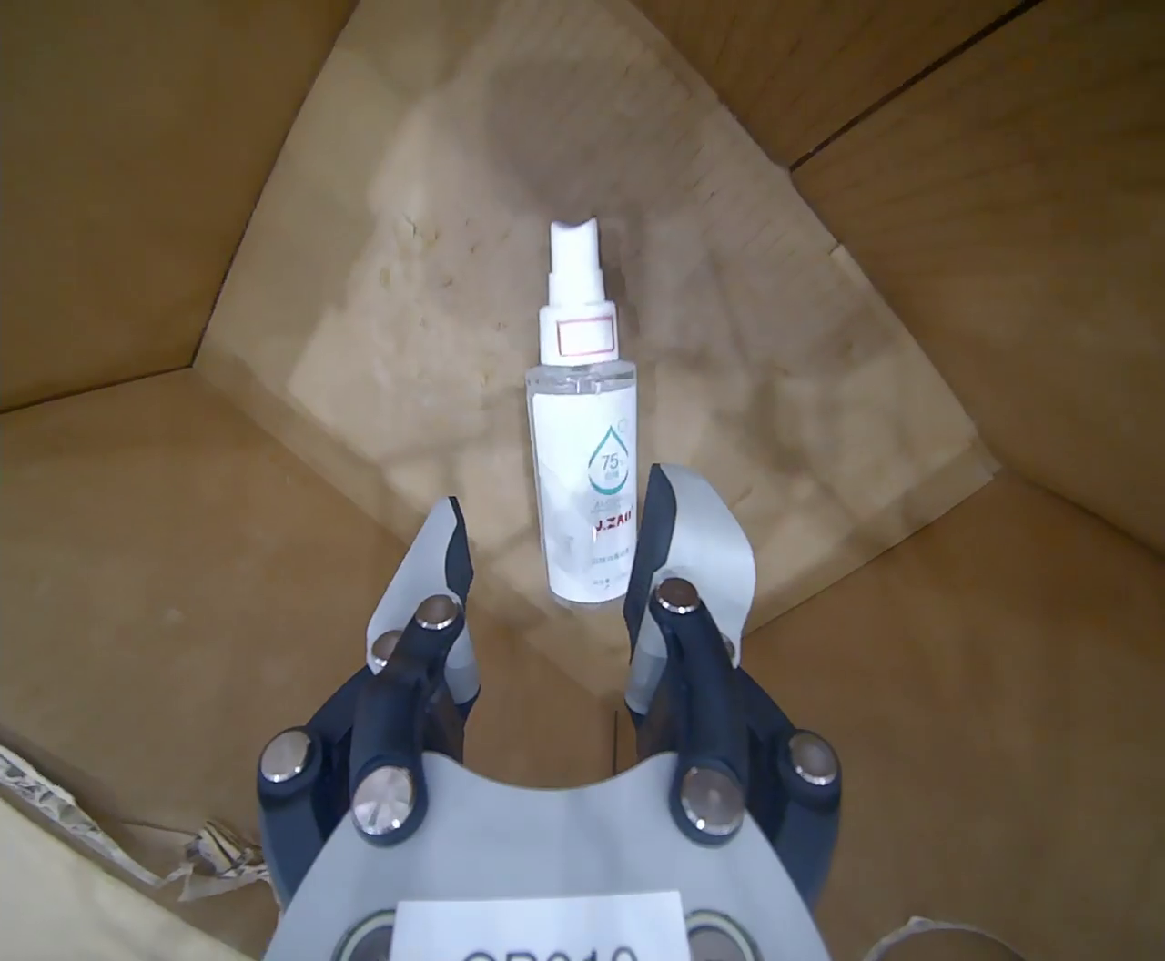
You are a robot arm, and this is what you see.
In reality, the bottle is 38mm wide.
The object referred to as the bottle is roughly 140mm long.
